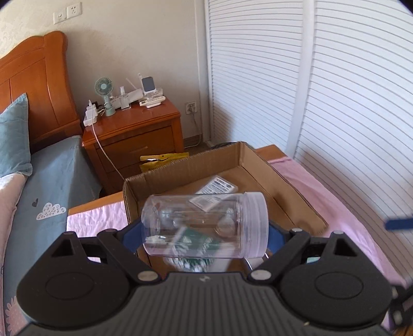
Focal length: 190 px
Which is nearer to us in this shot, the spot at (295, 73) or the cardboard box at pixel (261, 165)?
The cardboard box at pixel (261, 165)
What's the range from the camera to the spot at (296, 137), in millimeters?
639 millimeters
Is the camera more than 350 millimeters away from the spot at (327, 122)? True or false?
True
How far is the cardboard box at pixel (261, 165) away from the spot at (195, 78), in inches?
40.9 inches
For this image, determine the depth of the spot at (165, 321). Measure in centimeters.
3.9 centimeters
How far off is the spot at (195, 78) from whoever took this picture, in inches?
46.3 inches
